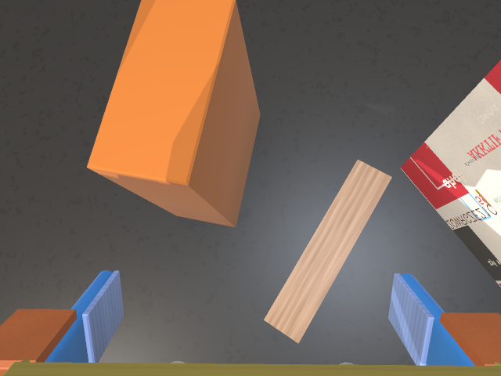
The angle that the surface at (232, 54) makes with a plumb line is 0 degrees.
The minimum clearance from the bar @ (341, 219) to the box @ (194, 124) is 4.2 cm.
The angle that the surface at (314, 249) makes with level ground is 0 degrees.
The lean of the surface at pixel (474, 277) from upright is 90 degrees.
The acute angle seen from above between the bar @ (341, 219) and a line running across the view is 58 degrees.
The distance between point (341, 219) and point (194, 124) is 10.3 cm.
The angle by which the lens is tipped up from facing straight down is 16 degrees.
